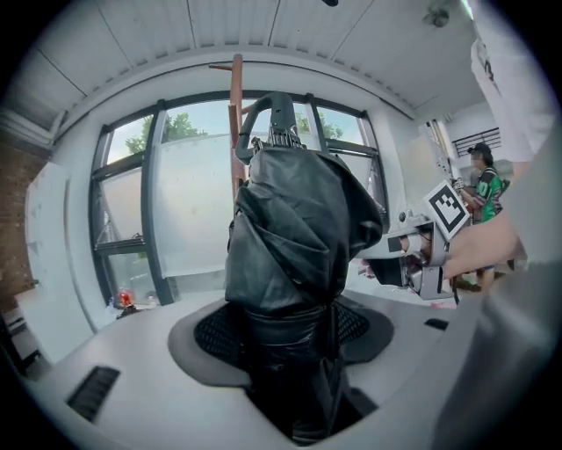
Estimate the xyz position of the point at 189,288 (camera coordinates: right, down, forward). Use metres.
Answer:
(-0.879, 0.608, 1.066)

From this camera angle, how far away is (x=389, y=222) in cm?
143.3

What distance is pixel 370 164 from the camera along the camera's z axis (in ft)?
4.841

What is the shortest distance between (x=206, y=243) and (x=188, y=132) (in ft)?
3.633

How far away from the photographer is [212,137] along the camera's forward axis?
3.421 feet

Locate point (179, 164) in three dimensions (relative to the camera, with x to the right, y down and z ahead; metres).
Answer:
(-0.918, -0.559, 0.977)

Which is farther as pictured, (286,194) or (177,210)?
(177,210)

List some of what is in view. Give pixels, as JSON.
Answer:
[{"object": "umbrella", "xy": [294, 256]}, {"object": "coat rack pole", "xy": [236, 96]}]

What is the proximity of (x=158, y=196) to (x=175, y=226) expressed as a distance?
32.7 centimetres

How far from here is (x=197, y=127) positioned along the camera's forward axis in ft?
3.286

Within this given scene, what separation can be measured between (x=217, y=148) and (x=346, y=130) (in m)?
1.573

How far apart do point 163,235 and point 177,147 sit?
2.731ft

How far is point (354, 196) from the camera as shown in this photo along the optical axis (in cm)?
8.6

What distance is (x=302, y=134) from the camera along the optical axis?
1242 millimetres

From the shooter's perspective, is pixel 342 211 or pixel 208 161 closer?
pixel 342 211

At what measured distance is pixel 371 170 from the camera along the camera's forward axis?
4.921ft

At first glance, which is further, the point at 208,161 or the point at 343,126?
the point at 343,126

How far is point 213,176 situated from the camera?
3.483ft
